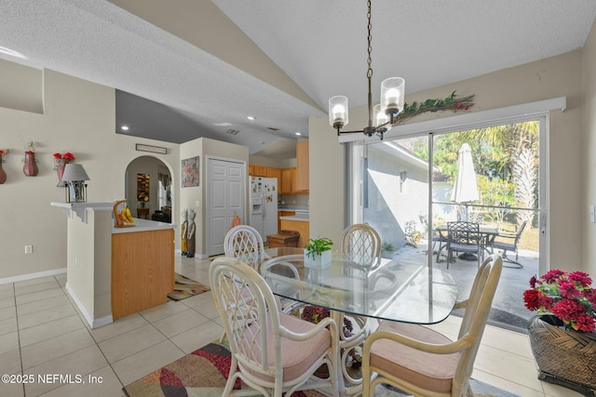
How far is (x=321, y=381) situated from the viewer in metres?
1.51

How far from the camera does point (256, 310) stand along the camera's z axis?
1.19 m

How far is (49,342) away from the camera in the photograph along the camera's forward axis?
215cm

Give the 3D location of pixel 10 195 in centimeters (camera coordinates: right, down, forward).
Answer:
(-440, -4, 375)

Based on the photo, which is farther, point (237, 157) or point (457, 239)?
point (237, 157)

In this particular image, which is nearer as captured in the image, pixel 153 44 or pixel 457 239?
pixel 153 44

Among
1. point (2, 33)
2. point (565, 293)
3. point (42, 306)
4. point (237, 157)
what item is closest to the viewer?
point (565, 293)

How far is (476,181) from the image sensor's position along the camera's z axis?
2.64 meters

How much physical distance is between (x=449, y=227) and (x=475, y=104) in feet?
4.37

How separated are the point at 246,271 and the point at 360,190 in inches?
108

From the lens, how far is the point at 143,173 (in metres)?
8.66

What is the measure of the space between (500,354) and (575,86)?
2330 millimetres

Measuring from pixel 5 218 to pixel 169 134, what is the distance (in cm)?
353

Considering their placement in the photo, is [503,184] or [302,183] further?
[302,183]

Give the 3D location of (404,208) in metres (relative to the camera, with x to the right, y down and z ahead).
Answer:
(1.38, 0.13, 3.16)

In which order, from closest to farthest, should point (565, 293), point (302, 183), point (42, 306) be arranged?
point (565, 293)
point (42, 306)
point (302, 183)

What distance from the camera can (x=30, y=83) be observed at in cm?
408

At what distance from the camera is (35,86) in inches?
162

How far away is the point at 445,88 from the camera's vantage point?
2.69 m

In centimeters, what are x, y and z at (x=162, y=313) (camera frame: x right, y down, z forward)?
(-149, 127, 269)

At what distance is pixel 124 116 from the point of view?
564 centimetres

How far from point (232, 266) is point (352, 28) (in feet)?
8.01

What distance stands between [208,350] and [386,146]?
3.03 meters
